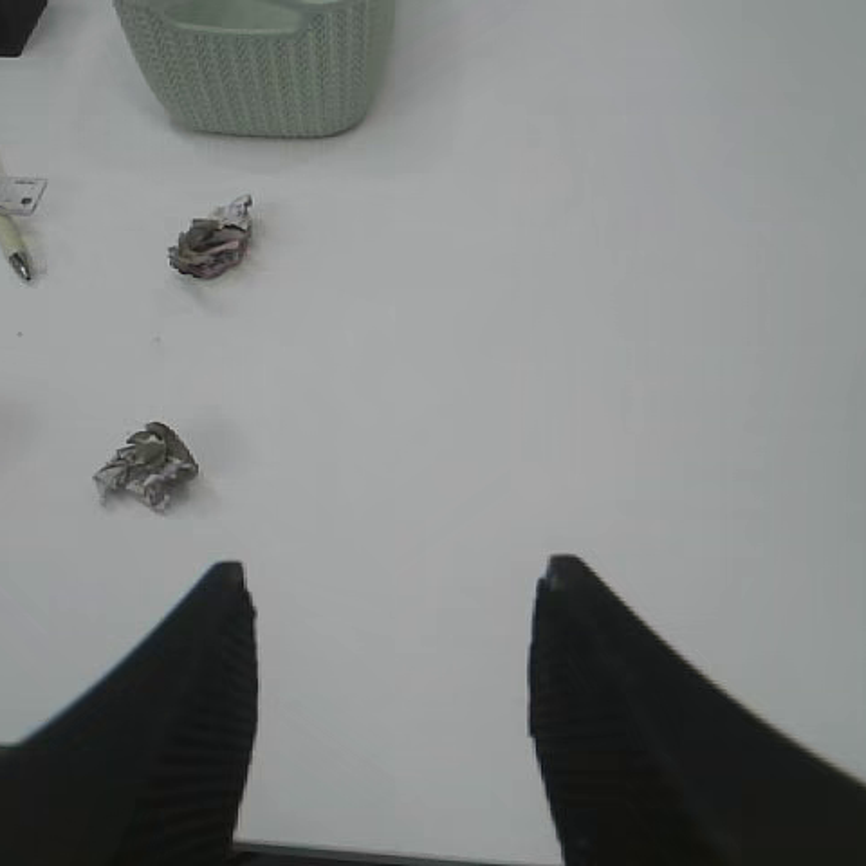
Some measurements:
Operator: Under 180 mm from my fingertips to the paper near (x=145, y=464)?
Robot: no
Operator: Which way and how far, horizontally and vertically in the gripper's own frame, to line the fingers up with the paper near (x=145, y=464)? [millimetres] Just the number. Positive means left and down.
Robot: (97, 102)
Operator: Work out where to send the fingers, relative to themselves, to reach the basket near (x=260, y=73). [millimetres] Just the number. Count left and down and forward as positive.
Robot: (62, -36, 410)
